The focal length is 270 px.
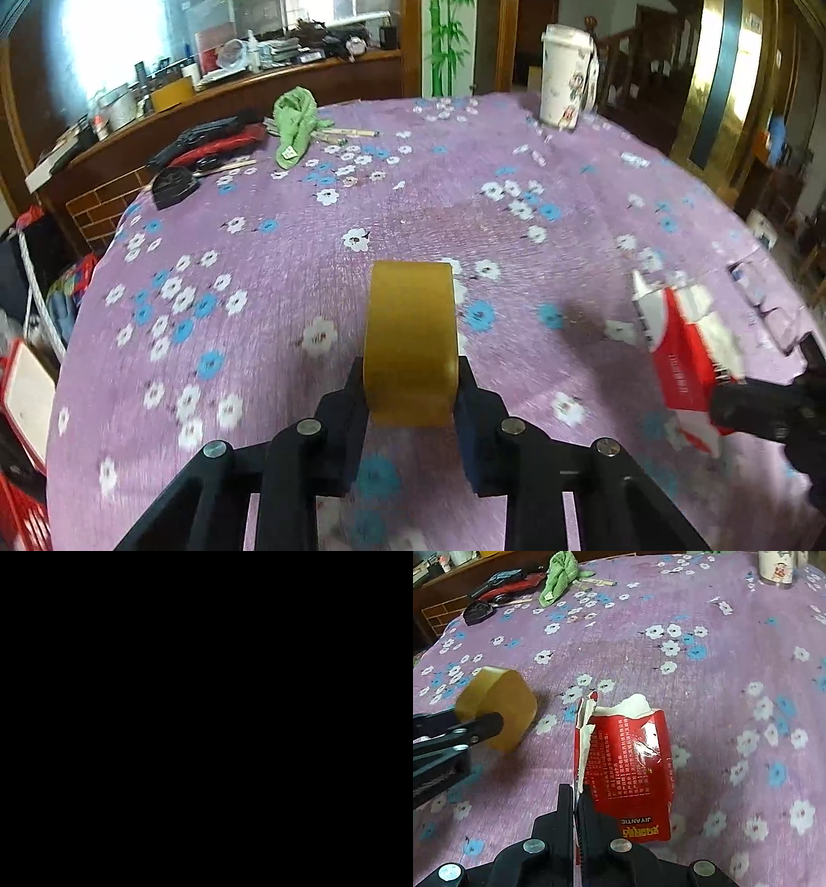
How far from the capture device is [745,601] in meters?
0.366

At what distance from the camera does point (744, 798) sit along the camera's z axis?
0.592ft

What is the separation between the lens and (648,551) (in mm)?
682

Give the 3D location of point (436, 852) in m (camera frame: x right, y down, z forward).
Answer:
(-0.159, 0.122, 0.178)

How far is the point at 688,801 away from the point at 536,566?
1.884 feet

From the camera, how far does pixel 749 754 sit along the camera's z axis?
0.203 meters

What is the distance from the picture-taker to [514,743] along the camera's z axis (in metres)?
0.237

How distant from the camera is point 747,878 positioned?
142 millimetres

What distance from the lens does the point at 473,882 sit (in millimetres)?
59

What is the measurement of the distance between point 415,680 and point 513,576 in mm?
304

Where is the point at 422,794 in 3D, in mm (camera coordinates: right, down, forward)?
(-101, 40, 108)

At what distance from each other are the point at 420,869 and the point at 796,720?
0.374 meters

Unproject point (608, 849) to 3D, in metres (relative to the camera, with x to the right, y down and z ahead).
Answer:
(-0.002, 0.041, 0.078)

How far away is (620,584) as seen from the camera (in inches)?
18.74

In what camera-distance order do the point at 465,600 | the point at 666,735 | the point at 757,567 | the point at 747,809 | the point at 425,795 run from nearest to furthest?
the point at 425,795, the point at 666,735, the point at 747,809, the point at 757,567, the point at 465,600

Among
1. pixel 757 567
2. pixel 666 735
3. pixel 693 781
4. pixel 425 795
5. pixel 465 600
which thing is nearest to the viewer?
pixel 425 795

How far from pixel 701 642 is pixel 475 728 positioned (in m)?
0.269

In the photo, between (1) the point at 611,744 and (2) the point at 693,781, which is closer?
(1) the point at 611,744

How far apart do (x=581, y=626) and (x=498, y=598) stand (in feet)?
0.869

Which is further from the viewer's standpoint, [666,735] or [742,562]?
[742,562]

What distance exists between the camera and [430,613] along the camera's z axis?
92.8 cm

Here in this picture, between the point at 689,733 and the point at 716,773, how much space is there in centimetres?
4.4

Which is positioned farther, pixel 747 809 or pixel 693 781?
pixel 693 781
